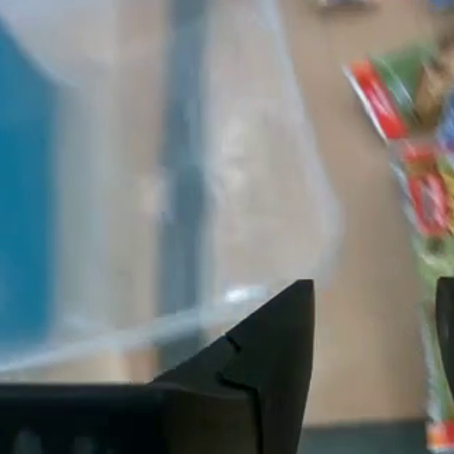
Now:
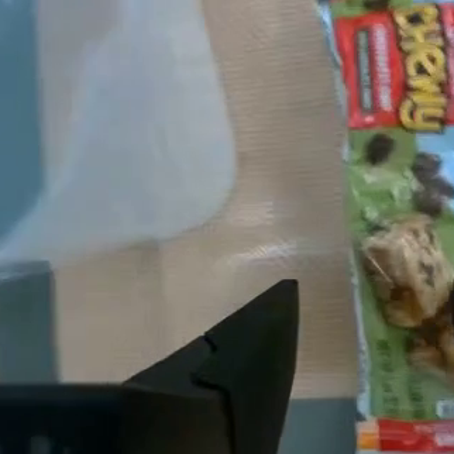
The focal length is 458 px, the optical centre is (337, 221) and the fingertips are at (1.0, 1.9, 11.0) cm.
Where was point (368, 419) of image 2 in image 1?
[439, 422]
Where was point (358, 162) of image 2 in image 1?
[423, 251]
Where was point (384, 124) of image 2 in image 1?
[437, 231]
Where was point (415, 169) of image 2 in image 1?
out of view
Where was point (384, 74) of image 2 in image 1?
[436, 203]
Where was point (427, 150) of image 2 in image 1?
out of view
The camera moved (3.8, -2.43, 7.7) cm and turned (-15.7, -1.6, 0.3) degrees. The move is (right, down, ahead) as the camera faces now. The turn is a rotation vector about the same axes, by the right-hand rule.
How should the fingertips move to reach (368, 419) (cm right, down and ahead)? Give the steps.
In image 1: (439, 422)
Lens distortion: small
Corrected for the turn = (439, 422) rotated by (15.7, 1.6, -0.3) degrees = (445, 286)
Shift in y = 286 - 419 = -133 px
Pixels from centre = 286 - 221 = 65 px
Depth = (focal length × move down - pixels from centre × move ahead) / shift = (458 × (-2.43) - 65 × 7.7) / (-133) = (-1112.94 - 500.5) / (-133) = -1613.44 / (-133) = 12.1 cm
Right of the camera = (x - centre x) × depth / focal length = (368 - 337) × 12.1 / 458 = 0.8 cm
Down from the camera = (y - centre y) × depth / focal length = (419 - 221) × 12.1 / 458 = 5.2 cm
Offset = (right, down, depth) - fingertips = (0.8, 5.2, 12.1) - (1.0, 1.9, 11.0) = (-0.2, 3.3, 1.1) cm
Between the fingers? no
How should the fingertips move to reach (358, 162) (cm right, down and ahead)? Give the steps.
In image 1: (423, 251)
Lens distortion: small
Corrected for the turn = (423, 251) rotated by (15.7, 1.6, -0.3) degrees = (438, 123)
Shift in x = 438 - 358 = 80 px
Pixels from centre = 438 - 337 = 101 px
Depth = (focal length × move right - pixels from centre × move ahead) / shift = (458 × 3.8 - 101 × 7.7) / 80 = (1740.4 - 777.7) / 80 = 962.7 / 80 = 12.0 cm
Right of the camera = (x - centre x) × depth / focal length = (358 - 337) × 12.0 / 458 = 0.6 cm
Down from the camera = (y - centre y) × depth / focal length = (162 - 221) × 12.0 / 458 = -1.5 cm
Offset = (right, down, depth) - fingertips = (0.6, -1.5, 12.0) - (1.0, 1.9, 11.0) = (-0.4, -3.4, 1.0) cm
Between the fingers? no
